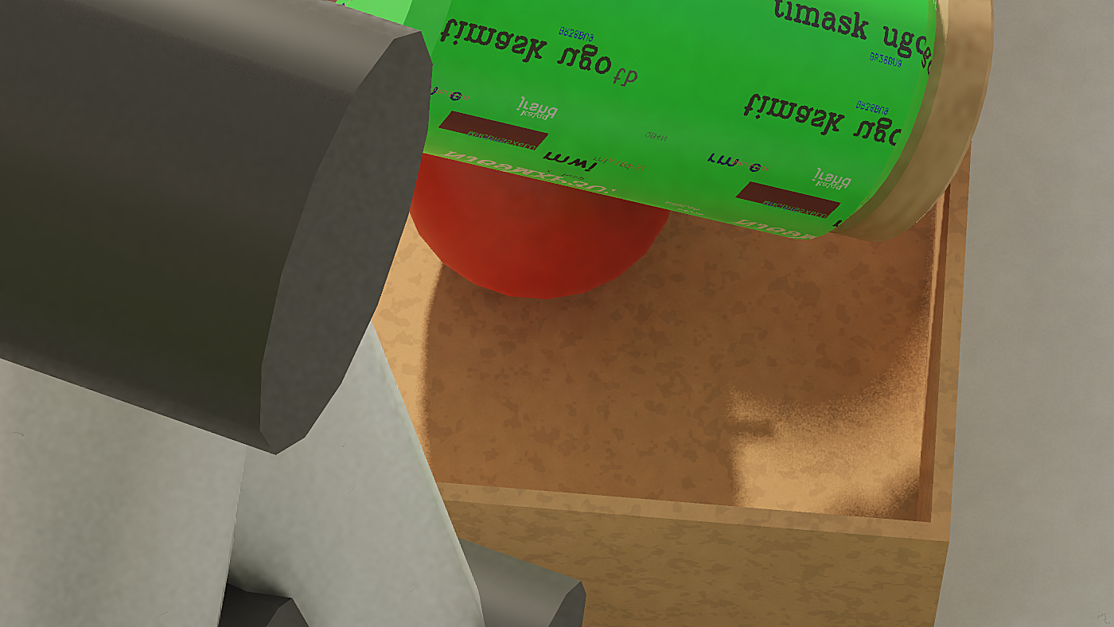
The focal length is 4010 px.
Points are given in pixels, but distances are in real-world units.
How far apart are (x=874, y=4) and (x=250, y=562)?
320mm

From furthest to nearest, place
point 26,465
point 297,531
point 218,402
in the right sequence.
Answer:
1. point 297,531
2. point 26,465
3. point 218,402

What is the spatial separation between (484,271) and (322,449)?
0.396m

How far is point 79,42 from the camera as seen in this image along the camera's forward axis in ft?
1.513

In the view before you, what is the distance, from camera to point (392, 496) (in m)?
0.592

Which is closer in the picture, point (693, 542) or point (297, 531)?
point (297, 531)

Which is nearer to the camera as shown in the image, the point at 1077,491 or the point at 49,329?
the point at 49,329

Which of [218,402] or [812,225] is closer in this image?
[218,402]

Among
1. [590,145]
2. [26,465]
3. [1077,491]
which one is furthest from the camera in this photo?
[1077,491]

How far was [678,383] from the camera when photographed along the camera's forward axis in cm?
96.9

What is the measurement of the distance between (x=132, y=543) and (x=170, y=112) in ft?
0.290

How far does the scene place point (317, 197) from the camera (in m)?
0.457

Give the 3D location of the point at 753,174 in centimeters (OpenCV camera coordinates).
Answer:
(4.3, -3.0, 87.2)

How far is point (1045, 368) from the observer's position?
38.34 inches

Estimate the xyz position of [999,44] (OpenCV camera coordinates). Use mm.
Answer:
(112, -68, 1016)

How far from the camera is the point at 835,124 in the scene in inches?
34.15

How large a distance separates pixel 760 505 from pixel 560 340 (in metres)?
0.065

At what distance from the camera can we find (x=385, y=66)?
468 mm

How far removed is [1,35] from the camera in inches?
18.18

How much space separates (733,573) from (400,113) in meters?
0.426

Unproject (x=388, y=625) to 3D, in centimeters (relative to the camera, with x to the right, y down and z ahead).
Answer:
(-2.7, 5.0, 63.8)

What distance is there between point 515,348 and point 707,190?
0.369ft

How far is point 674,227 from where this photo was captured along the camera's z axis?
98.9 cm
